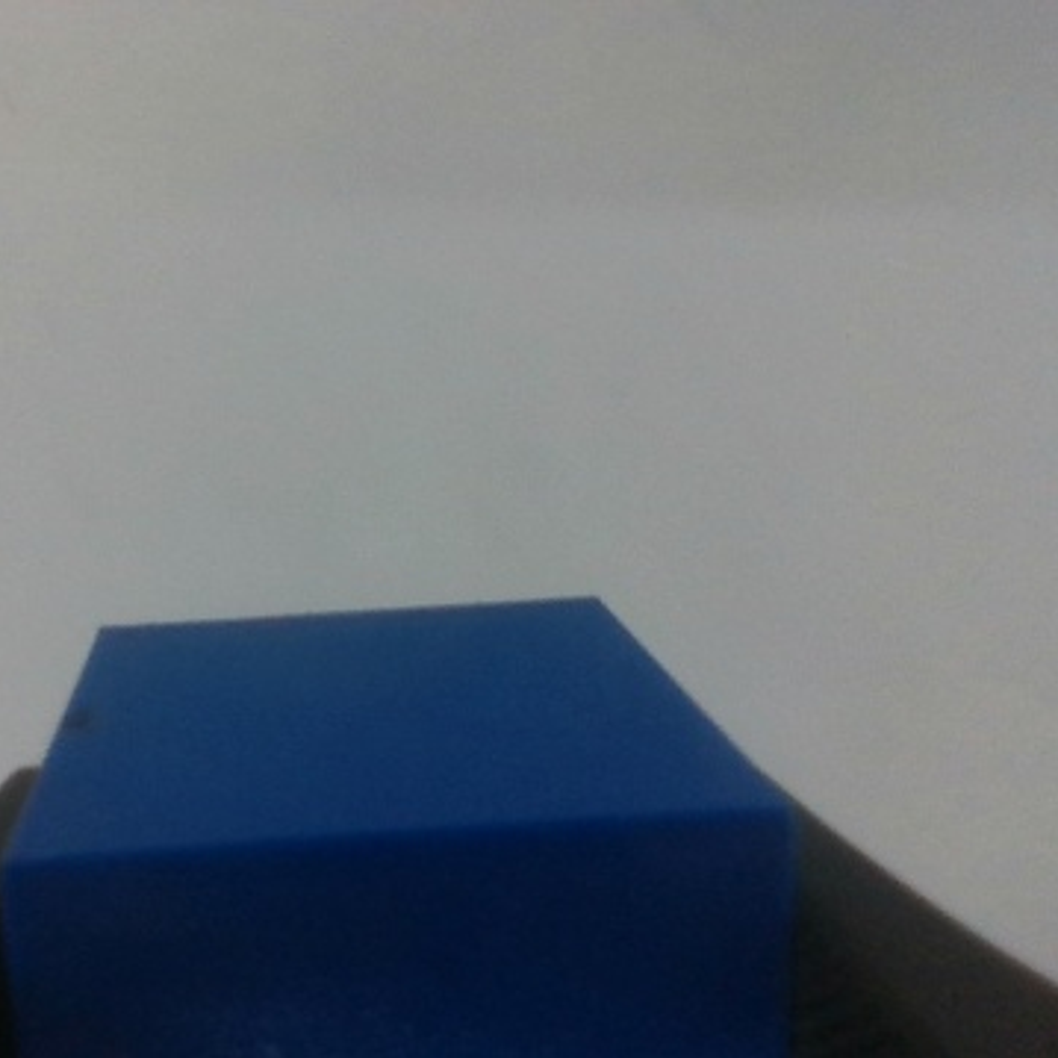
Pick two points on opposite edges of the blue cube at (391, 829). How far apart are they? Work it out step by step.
True span ≈ 5.7 cm
Edge pixels: (16, 829), (791, 829)
Apparent span = 791 - 16 = 775 px
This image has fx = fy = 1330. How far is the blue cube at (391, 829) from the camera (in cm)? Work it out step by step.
Depth = focal length · true span / apparent span = 1330 · 5.7 / 775 = 9.8 cm
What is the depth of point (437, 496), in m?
0.23
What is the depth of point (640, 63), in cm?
21.7
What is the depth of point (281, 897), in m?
0.10
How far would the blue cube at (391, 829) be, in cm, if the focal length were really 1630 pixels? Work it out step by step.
Depth = focal length · true span / apparent span = 1630 · 5.7 / 775 = 12.0 cm
